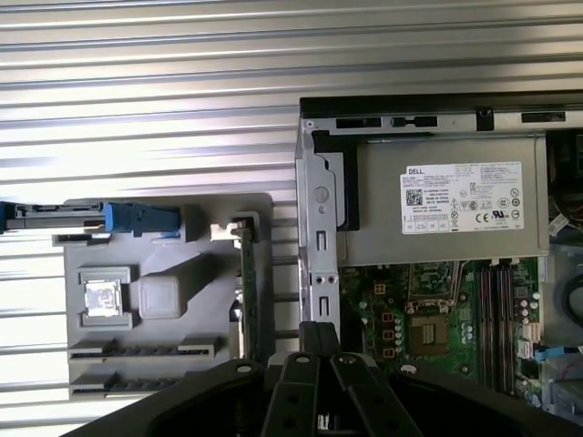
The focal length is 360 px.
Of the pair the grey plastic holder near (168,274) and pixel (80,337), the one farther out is pixel (80,337).
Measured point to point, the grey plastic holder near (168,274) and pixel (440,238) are 7.0 inches apart.
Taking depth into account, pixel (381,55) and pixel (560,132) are 8.2 inches apart.
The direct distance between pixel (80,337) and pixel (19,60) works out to 11.7 inches.
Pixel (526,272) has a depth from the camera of 14.5 inches.
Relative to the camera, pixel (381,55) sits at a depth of 14.8 inches.
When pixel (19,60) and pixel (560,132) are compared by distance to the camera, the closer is pixel (560,132).
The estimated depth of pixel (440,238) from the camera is 8.8 inches.
